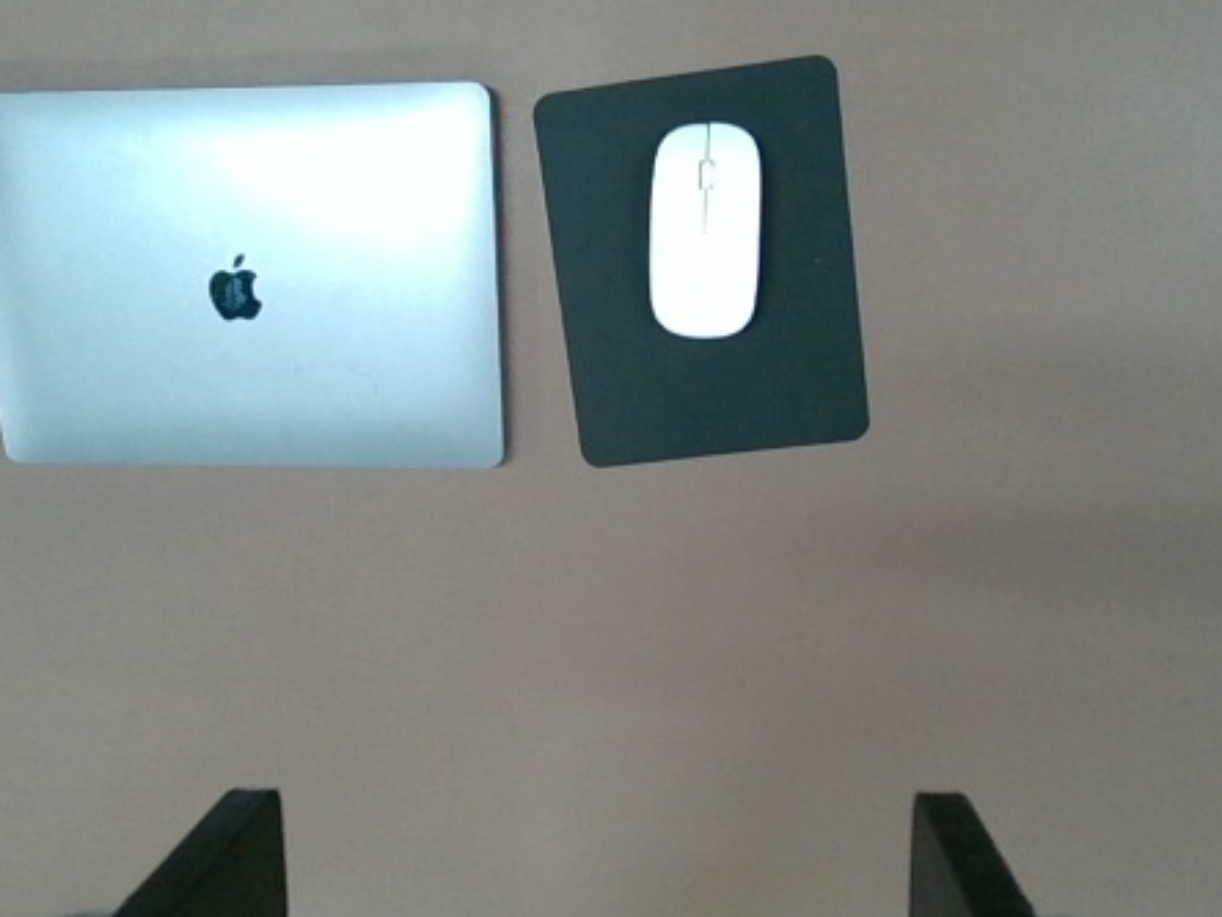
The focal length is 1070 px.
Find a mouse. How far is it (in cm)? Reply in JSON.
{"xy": [705, 191], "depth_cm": 56.8}
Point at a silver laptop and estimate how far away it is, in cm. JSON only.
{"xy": [235, 273], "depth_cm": 59.8}
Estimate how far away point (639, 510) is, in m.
0.62
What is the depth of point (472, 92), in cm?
57.0
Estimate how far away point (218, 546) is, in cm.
64.0
